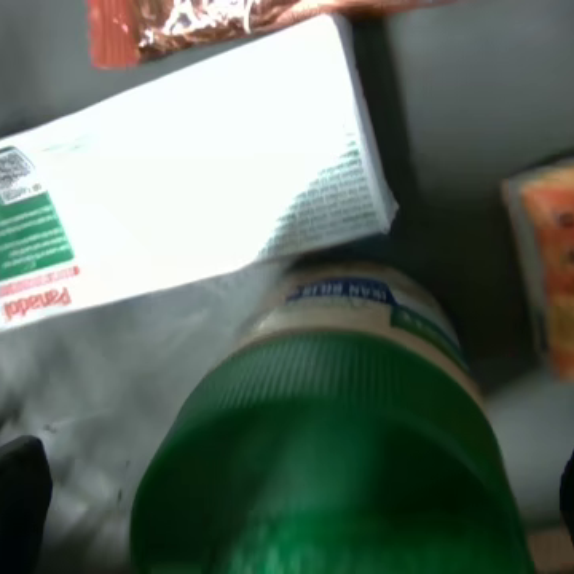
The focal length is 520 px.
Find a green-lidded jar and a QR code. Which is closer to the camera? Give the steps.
Green-lidded jar: pixel (324, 472), depth ≈ 7.2 cm
QR code: pixel (5, 168), depth ≈ 13.2 cm
Depths: 7.2 < 13.2
Closer to the camera: green-lidded jar
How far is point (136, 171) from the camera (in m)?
0.129
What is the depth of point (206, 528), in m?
0.077
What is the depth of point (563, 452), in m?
0.159
